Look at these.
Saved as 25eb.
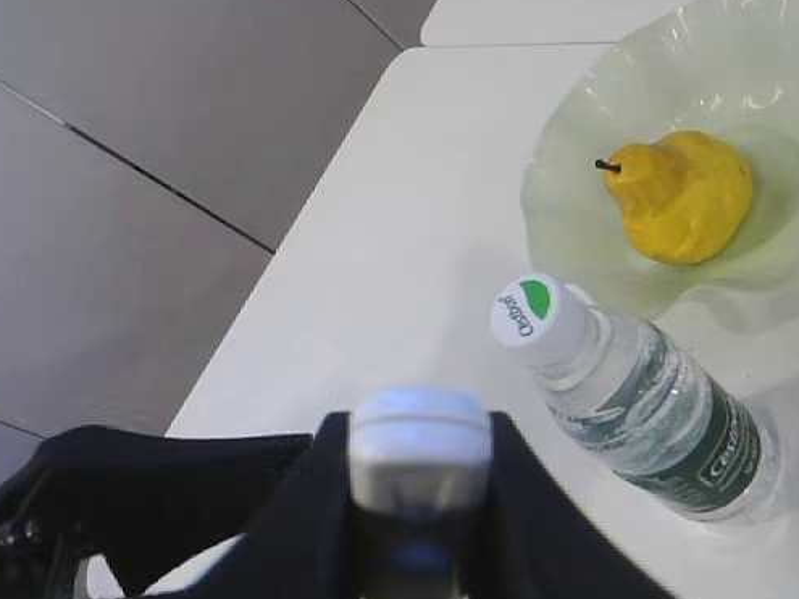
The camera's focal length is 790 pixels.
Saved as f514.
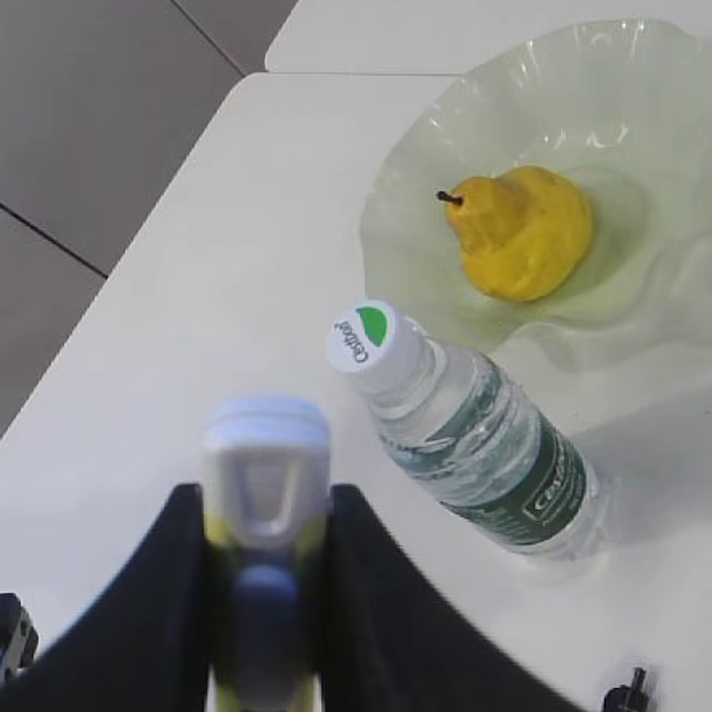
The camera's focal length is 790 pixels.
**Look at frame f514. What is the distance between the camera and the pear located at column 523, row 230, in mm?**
418 mm

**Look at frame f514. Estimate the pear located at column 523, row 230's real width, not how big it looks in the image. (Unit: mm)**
72 mm

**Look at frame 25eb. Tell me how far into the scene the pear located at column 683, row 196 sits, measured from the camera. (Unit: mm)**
422 mm

